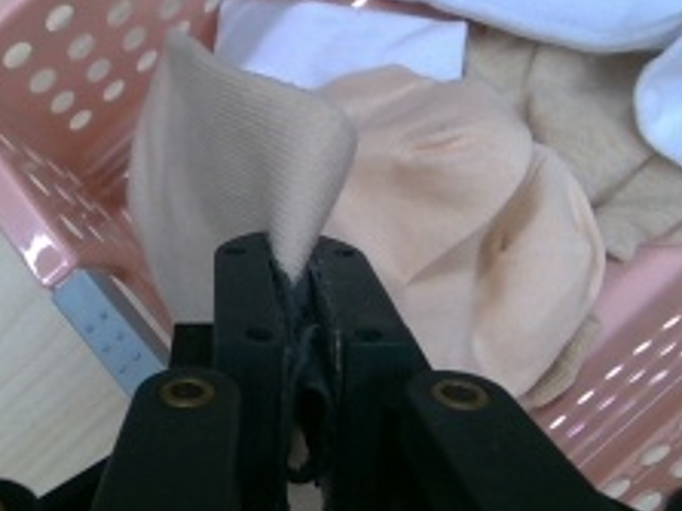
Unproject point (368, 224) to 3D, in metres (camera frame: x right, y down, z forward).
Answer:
(0.007, -0.008, 0.184)

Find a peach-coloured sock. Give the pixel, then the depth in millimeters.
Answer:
(478, 218), 184 millimeters

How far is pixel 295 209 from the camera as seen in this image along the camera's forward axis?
0.390ft

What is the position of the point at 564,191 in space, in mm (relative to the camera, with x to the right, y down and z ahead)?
(63, -18, 204)

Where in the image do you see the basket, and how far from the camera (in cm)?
[22, 87], 17.7 cm

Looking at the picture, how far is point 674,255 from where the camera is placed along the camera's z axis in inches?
9.32

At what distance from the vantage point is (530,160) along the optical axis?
19.9cm

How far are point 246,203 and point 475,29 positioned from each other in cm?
13.3

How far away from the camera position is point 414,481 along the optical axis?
7.7 cm

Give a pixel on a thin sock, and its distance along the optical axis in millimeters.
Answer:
(237,172), 136 millimeters

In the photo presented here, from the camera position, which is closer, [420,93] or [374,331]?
[374,331]

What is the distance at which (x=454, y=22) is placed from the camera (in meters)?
0.22

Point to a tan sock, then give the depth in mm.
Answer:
(570,120), 218 mm

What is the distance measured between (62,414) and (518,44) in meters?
0.20

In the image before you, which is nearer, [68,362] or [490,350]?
[490,350]

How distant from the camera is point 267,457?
0.267 ft

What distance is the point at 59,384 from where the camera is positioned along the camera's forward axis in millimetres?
223

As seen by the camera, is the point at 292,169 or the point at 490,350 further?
the point at 490,350

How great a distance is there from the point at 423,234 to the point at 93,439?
0.13m

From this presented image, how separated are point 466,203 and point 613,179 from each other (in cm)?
6.0

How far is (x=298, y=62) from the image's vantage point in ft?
0.73
